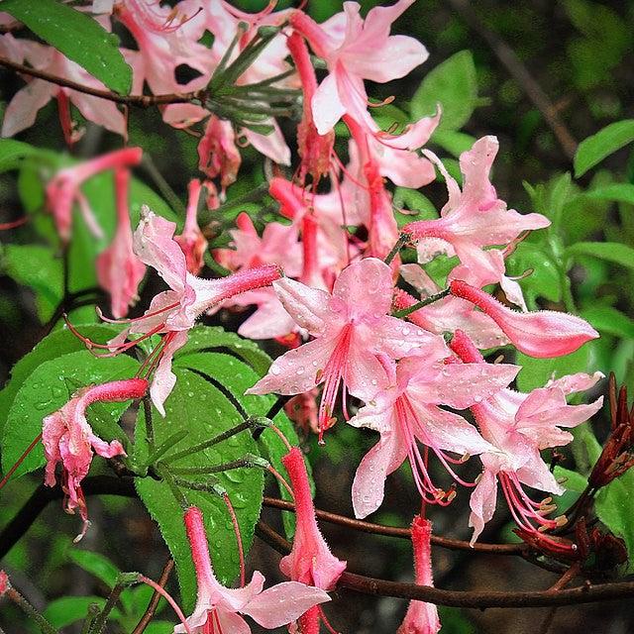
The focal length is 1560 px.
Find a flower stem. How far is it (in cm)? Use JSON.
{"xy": [421, 303], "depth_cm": 34.8}
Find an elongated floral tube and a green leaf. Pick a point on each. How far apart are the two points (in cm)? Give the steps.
Elongated floral tube: at (531, 325), depth ~ 35.8 cm
Green leaf: at (213, 508), depth ~ 37.5 cm
Gap in the image plane ~ 8.6 cm
Depth gap = 37.5 - 35.8 = 1.7 cm
Distance = sqrt(gap in the image plane**2 + depth gap**2) = sqrt(8.6**2 + 1.7**2) = 8.8 cm
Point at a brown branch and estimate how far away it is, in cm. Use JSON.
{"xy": [405, 532], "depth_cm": 39.3}
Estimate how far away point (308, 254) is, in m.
0.443
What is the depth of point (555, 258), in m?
0.474
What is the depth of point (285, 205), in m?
0.465
